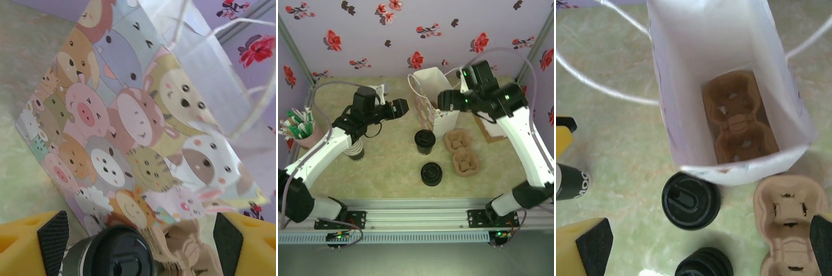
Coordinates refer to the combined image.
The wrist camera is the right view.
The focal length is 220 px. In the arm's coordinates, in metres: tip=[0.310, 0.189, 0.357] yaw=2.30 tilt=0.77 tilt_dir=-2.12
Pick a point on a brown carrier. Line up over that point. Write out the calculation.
Brown carrier: pixel (739, 118)
Spot straight below the gripper: (756, 212)
Offset right in the image ≈ -0.021 m
Offset up in the image ≈ 0.166 m
Image right, in the arm's axes = (cos(yaw), sin(yaw)) = (cos(2.30), sin(2.30)) = (-0.666, 0.746)
Image up, in the arm's axes = (-sin(yaw), cos(yaw)) = (-0.746, -0.666)
Move = offset right · image right + offset up · image up = -0.021 · (-0.666, 0.746) + 0.166 · (-0.746, -0.666) = (-0.110, -0.126) m
New position = tip + move = (0.310, 0.189) + (-0.110, -0.126) = (0.200, 0.063) m
Length of the move = √((-0.110)² + (-0.126)²) = 0.167 m
Lined up to begin with (within 0.02 m)? 0.167 ≥ 0.02, so no
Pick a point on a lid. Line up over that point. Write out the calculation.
Lid: pixel (692, 200)
Spot straight below the gripper: (756, 212)
Offset right in the image ≈ -0.086 m
Offset up in the image ≈ 0.018 m
Image right, in the arm's axes = (cos(yaw), sin(yaw)) = (cos(2.30), sin(2.30)) = (-0.666, 0.746)
Image up, in the arm's axes = (-sin(yaw), cos(yaw)) = (-0.746, -0.666)
Move = offset right · image right + offset up · image up = -0.086 · (-0.666, 0.746) + 0.018 · (-0.746, -0.666) = (0.044, -0.076) m
New position = tip + move = (0.310, 0.189) + (0.044, -0.076) = (0.354, 0.113) m
Length of the move = √(0.044² + (-0.076)²) = 0.088 m
Lined up to begin with (within 0.02 m)? 0.088 ≥ 0.02, so no
